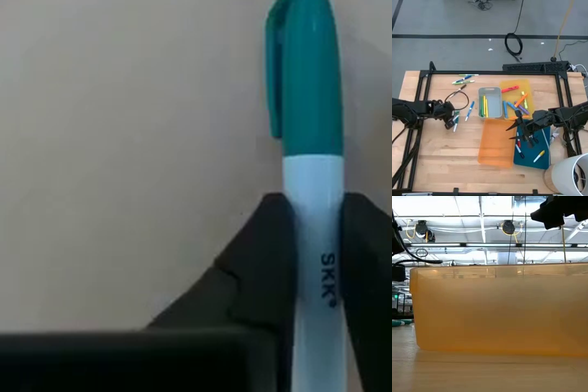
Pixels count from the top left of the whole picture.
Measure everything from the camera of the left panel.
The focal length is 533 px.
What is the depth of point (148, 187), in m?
0.107
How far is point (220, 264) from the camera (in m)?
0.075
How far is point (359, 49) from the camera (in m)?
0.110
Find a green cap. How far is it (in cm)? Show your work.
Pixel: (304, 51)
Edges: (265, 67), (341, 63)
Size in pixels = sqrt((341 - 265)**2 + (67 - 63)**2) = 76 px
Real size ~ 1.5 cm
Depth = focal length * real size / size in pixels = 533 * 1.5 / 76 = 10.5 cm
